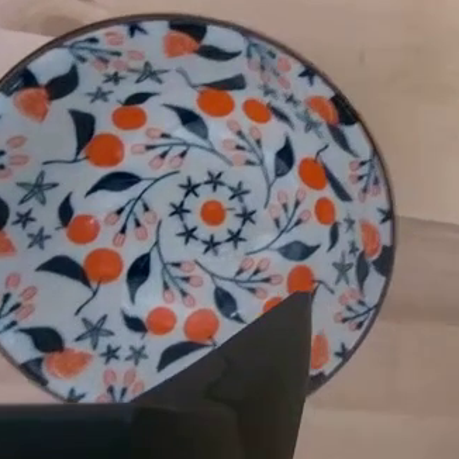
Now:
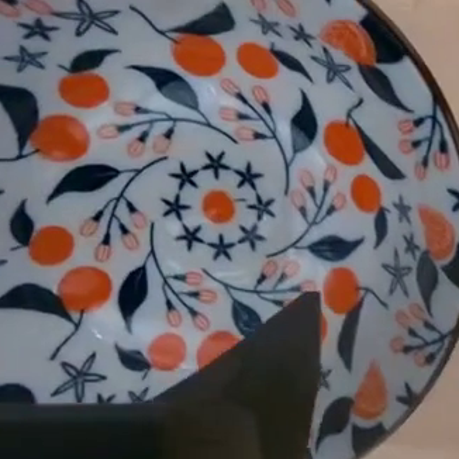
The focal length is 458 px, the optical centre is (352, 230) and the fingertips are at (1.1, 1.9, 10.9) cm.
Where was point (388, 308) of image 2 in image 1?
[334, 293]
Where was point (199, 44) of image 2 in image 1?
[216, 95]
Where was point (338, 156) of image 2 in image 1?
[307, 183]
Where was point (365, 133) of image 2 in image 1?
[327, 167]
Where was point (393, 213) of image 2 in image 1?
[343, 225]
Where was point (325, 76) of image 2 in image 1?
[304, 127]
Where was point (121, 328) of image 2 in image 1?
[127, 299]
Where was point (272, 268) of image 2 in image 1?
[249, 263]
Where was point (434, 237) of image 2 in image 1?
[368, 241]
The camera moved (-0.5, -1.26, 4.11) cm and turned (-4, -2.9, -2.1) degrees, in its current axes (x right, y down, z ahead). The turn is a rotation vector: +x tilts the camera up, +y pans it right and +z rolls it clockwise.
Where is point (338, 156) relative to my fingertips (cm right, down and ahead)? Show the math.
Match in image 1: (307, 183)
Lens distortion: small
Corrected for the turn = (307, 183) rotated by (4, 2.9, 2.1) degrees = (332, 149)
Disparity in y = 149 - 156 = -7 px, too small to triangulate
Depth: about 11.9 cm
Right of the camera = (x - centre x) * depth / focal length = (338 - 352) * 11.9 / 458 = -0.4 cm
Down from the camera = (y - centre y) * depth / focal length = (156 - 230) * 11.9 / 458 = -1.9 cm
From the fingertips = (right, down, depth) - fingertips = (-0.4, -1.9, 11.9) - (1.1, 1.9, 10.9) = (-1.5, -3.8, 1.0) cm
Between the fingers? no
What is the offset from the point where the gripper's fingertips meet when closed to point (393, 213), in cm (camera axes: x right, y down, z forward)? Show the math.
Match in image 1: (343, 225)
Lens distortion: small
Corrected for the turn = (343, 225) rotated by (4, 2.9, 2.1) degrees = (367, 193)
Disparity in x = 367 - 393 = -26 px
Pixels from centre = 367 - 352 = 15 px
Depth = (focal length * move right - pixels from centre * move ahead) / disparity = (458 * (-0.5) - 15 * 4.11) / (-26) = (-229 - 61.65) / (-26) = -290.65 / (-26) = 11.2 cm
Right of the camera = (x - centre x) * depth / focal length = (393 - 352) * 11.2 / 458 = 1.0 cm
Down from the camera = (y - centre y) * depth / focal length = (213 - 230) * 11.2 / 458 = -0.4 cm
From the fingertips = (right, down, depth) - fingertips = (1.0, -0.4, 11.2) - (1.1, 1.9, 10.9) = (-0.1, -2.3, 0.3) cm
Between the fingers? no
